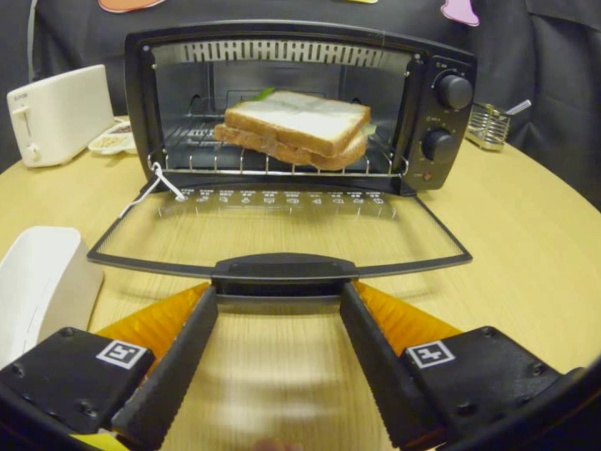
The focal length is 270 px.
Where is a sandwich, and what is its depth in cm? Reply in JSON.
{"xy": [297, 126], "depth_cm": 20.9}
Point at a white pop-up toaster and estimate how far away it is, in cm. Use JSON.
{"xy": [61, 105], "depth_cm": 30.0}
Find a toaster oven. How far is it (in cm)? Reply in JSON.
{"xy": [272, 226], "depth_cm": 24.7}
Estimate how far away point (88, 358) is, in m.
0.052
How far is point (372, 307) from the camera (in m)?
0.113
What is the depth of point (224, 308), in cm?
15.6
